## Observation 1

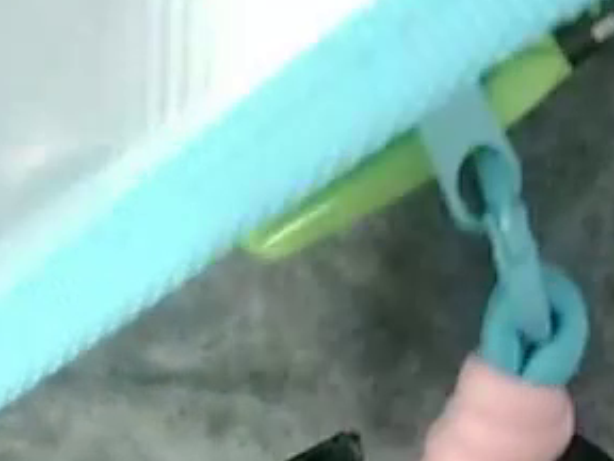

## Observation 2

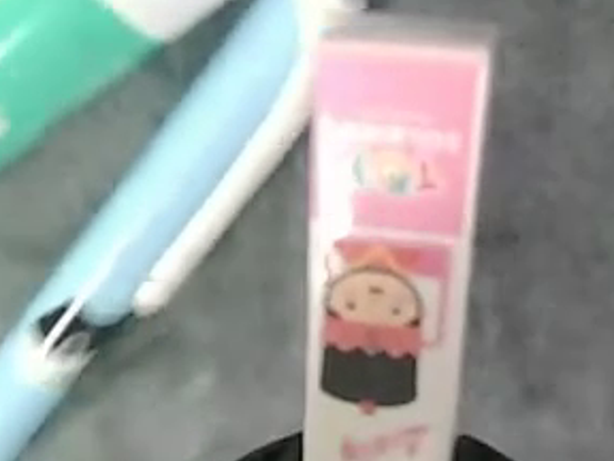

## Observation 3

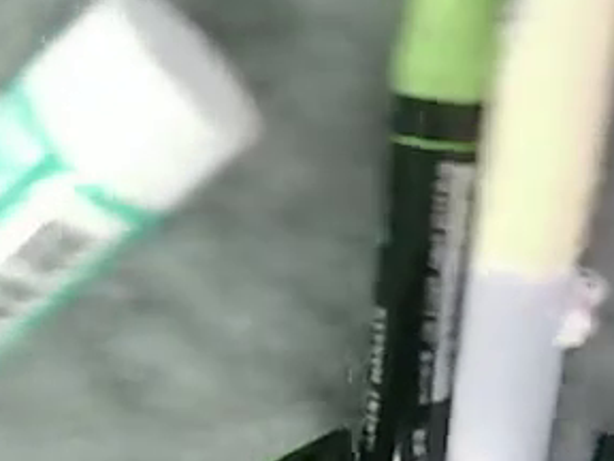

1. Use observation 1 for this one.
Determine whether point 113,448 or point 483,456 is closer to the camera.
point 483,456
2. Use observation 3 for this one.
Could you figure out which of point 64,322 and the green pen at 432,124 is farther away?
point 64,322
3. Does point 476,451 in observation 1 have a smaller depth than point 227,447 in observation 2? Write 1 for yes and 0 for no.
1
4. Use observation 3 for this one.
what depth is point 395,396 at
4.6 inches
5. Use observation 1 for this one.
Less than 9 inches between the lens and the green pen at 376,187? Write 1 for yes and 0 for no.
1
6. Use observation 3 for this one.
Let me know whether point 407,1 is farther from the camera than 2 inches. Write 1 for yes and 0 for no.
1
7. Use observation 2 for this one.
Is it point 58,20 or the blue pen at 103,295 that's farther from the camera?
the blue pen at 103,295
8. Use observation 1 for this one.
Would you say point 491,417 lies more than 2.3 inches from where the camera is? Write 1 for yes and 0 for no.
1
